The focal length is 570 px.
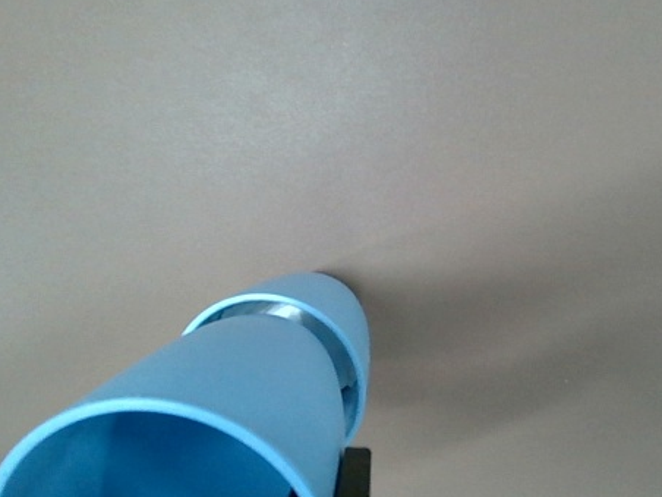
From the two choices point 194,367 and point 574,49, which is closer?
point 194,367

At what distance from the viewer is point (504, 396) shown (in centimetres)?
31.5

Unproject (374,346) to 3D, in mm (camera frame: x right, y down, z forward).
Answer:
(25, 57, 324)

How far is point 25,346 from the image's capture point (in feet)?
1.185

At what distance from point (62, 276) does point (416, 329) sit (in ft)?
0.697

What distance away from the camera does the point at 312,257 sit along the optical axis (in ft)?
1.057

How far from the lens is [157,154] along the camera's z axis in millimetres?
328

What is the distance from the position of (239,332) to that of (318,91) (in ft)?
0.585

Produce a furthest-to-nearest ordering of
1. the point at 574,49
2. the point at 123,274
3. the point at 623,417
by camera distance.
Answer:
the point at 123,274, the point at 623,417, the point at 574,49

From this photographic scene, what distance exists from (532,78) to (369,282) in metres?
0.138

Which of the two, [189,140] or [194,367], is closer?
[194,367]

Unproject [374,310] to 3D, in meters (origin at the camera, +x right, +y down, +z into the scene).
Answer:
(0.025, 0.035, 0.321)

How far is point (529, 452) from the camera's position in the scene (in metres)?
0.318

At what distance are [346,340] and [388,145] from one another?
0.128 m

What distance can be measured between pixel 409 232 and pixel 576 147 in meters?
0.098

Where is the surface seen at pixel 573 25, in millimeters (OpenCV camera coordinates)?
(122, -112, 281)

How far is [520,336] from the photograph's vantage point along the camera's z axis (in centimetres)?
30.8

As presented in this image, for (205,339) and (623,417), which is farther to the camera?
(623,417)

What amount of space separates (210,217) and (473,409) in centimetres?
18.7

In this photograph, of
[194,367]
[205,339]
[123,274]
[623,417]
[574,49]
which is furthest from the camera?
[123,274]

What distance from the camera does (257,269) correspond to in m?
0.328

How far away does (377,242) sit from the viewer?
1.032 ft

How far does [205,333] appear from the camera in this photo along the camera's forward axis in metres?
0.166
